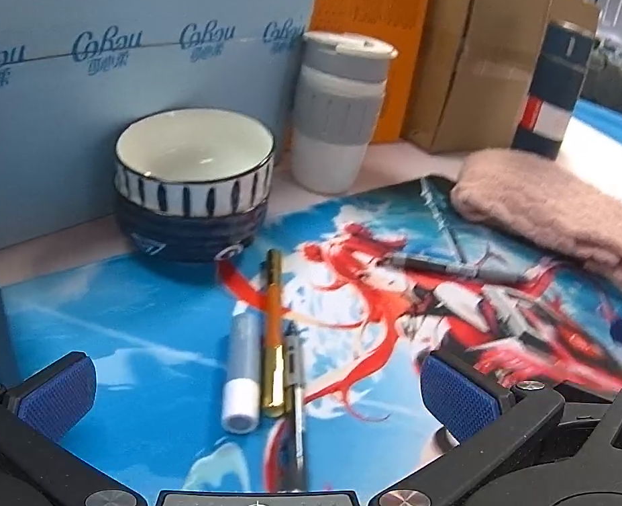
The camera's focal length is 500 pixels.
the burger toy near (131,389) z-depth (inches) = Not in this picture
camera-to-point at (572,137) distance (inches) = 36.8
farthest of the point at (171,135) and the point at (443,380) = point at (171,135)
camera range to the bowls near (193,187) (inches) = 11.4
